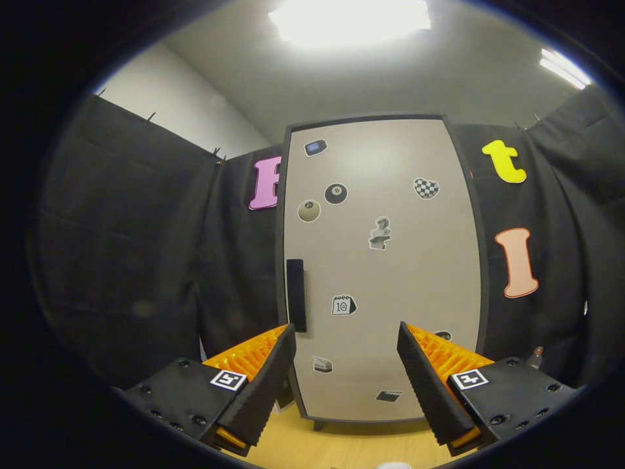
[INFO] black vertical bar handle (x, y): [295, 294]
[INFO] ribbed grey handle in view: No.
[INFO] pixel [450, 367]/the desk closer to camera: Desk not found.
